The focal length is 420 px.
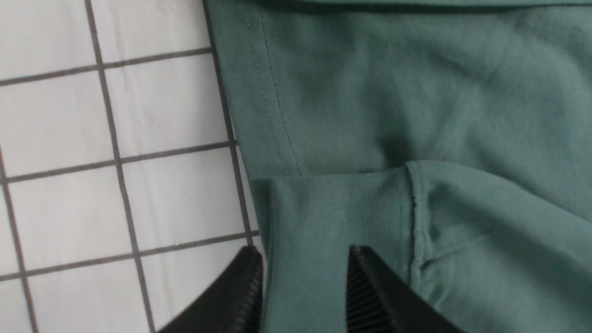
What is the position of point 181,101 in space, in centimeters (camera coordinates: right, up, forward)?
(-5.0, 3.0, 18.1)

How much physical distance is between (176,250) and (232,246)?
0.024 metres

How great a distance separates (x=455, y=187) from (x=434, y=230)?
0.84 inches

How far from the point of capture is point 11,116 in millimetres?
178

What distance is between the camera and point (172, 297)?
0.180 m

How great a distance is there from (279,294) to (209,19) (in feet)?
0.406

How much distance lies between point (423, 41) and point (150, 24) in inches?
4.68

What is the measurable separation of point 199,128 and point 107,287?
0.257ft

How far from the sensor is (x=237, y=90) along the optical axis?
18.2 cm

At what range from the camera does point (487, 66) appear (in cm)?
18.2

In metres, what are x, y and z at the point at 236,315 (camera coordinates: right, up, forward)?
(-0.012, -0.027, 0.080)

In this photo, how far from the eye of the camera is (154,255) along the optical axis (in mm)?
180

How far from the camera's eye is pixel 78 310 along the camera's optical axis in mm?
178

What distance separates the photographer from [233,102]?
0.596ft

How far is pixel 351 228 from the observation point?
18.2 cm

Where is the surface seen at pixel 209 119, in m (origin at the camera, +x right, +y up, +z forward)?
(-0.039, 0.023, 0.182)

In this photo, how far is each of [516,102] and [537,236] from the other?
5.8 centimetres

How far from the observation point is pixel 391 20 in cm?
18.4
